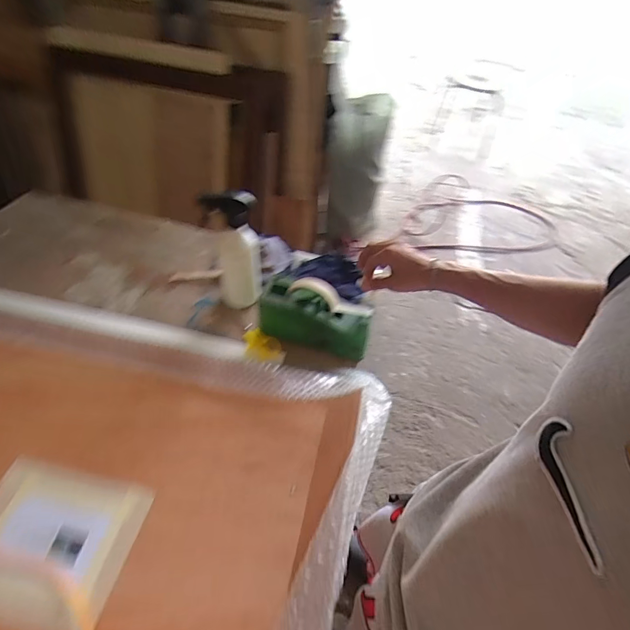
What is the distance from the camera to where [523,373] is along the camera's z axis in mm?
1627

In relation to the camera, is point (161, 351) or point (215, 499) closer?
point (215, 499)

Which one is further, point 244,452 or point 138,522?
point 244,452

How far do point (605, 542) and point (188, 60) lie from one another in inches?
59.41

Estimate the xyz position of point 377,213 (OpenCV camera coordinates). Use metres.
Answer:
(0.369, -0.600, 2.191)

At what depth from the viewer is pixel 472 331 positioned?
178.5 cm

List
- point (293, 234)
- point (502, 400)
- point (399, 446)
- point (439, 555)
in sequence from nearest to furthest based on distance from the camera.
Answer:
point (439, 555)
point (399, 446)
point (502, 400)
point (293, 234)

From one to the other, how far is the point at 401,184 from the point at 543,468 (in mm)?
2588

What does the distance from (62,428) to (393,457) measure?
113.7cm

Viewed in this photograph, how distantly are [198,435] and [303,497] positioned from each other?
17.4cm

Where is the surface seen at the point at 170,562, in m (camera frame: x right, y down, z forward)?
(-0.169, 0.290, 0.435)

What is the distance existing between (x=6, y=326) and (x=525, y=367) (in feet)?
5.920

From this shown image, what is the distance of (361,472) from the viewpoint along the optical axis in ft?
1.675

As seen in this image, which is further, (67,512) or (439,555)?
(67,512)

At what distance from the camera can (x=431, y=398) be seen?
1.557 m

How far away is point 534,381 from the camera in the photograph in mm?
1605

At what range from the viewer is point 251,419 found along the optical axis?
1.808 ft

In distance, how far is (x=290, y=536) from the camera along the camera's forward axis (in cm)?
46.3

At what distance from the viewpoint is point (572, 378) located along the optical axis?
0.728 ft

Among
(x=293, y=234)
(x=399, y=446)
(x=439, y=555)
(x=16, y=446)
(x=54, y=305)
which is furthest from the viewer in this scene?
(x=293, y=234)

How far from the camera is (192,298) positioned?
0.747 m

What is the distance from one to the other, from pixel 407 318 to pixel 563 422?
1.602m

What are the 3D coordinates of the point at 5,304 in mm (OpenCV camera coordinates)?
(-561, -19, 671)
